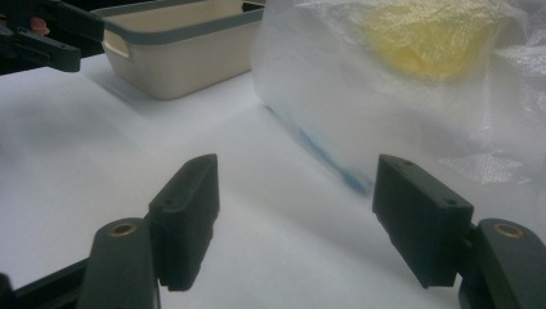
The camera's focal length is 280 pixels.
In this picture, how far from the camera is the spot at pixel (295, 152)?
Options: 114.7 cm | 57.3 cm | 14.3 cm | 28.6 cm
28.6 cm
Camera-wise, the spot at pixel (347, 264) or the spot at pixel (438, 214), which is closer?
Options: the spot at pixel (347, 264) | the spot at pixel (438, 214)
the spot at pixel (438, 214)
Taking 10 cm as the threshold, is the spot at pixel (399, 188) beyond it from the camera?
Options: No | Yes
No
